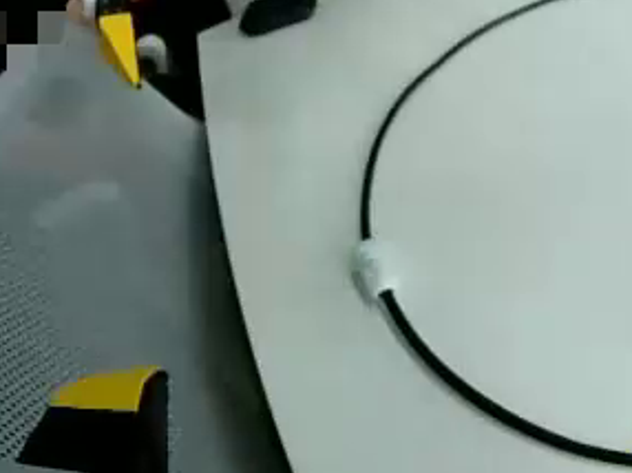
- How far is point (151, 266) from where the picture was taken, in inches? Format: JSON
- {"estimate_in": 12.0}
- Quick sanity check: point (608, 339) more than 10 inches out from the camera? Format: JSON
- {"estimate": false}
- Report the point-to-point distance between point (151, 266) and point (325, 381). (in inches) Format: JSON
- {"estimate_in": 5.7}
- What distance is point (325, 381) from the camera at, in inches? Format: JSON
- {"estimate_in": 9.1}
